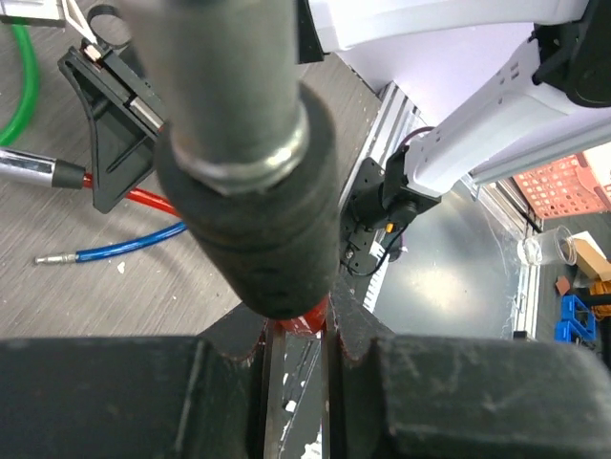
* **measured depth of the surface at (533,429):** 3.0 cm.
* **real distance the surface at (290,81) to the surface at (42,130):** 42.8 cm.
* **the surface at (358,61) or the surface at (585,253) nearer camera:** The surface at (358,61).
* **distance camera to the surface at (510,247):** 87.0 cm.
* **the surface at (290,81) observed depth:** 4.6 cm.
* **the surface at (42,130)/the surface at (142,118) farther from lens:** The surface at (42,130).
